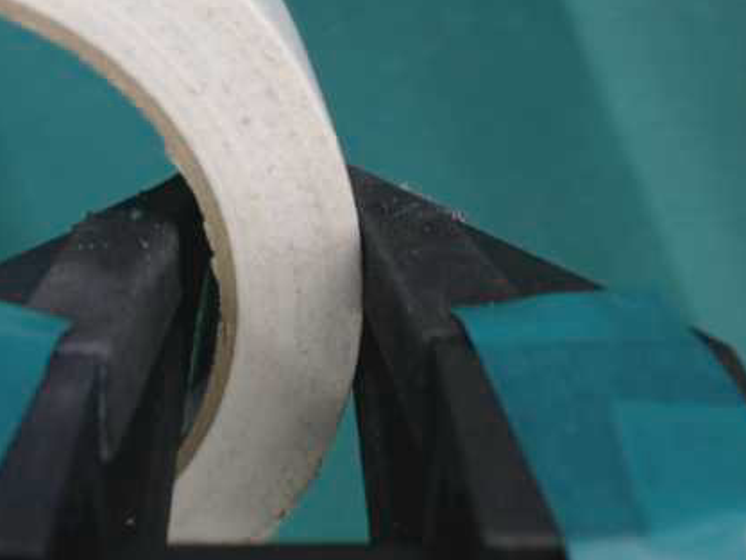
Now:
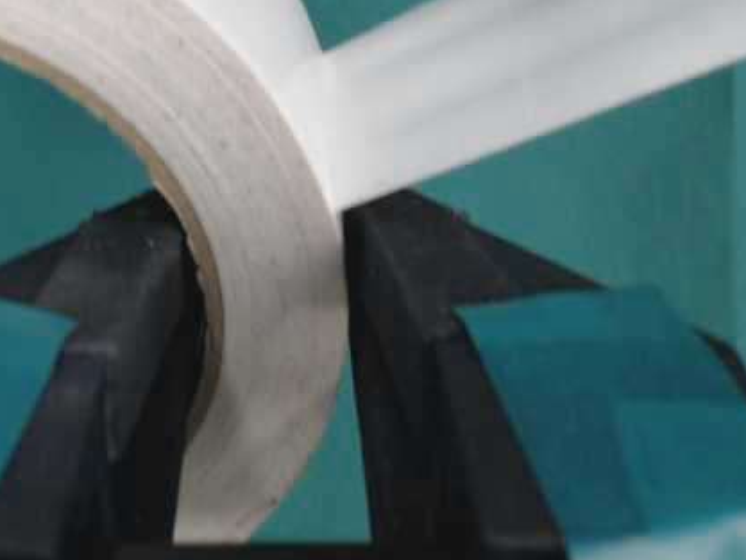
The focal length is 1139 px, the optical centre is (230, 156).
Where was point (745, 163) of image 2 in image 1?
[554, 121]
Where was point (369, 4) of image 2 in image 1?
hidden
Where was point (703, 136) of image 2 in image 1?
[504, 111]
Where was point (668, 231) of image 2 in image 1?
[507, 210]
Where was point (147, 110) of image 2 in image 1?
moved
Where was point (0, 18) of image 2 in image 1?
moved
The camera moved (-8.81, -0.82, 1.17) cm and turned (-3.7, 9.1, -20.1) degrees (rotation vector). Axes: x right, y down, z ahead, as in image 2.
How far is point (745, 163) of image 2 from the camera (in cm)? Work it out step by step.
Match in image 1: (554, 121)
Lens distortion: small
With the camera's turn undone = (554, 121) rotated by (3.7, -9.1, 20.1) degrees = (374, 130)
Disparity in x = 374 − 745 = -371 px
Pixels from centre = 374 − 230 = 144 px
Depth = (focal length × move right − pixels from centre × move ahead) ÷ disparity = (1139 × (-8.81) − 144 × 1.17) ÷ (-371) = (-10034.59 − 168.48) ÷ (-371) = -10203.07 ÷ (-371) = 27.5 cm
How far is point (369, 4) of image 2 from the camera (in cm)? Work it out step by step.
Match in image 1: hidden, so can't triangulate
Depth ≈ 27.4 cm
